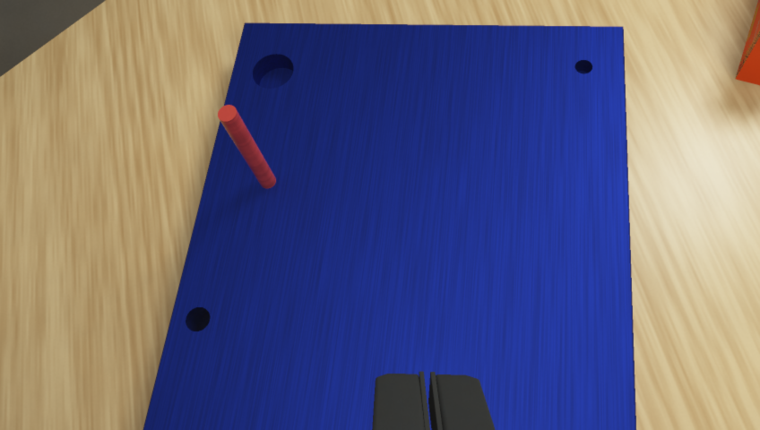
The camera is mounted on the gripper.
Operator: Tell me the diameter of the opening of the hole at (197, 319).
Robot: about 8 millimeters
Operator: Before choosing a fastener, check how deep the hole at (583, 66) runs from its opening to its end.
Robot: about 7 millimeters
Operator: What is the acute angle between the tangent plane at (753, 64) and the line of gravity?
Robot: about 0°
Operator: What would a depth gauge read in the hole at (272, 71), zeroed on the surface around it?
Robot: about 9 millimeters
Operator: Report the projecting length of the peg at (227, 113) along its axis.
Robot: about 44 millimeters
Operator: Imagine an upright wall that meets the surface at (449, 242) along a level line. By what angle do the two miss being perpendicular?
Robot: about 0°
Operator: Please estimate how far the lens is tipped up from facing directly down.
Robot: about 26°
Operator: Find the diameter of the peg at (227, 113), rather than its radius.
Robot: about 6 millimeters
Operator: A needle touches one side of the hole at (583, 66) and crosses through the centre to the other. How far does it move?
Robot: about 6 millimeters
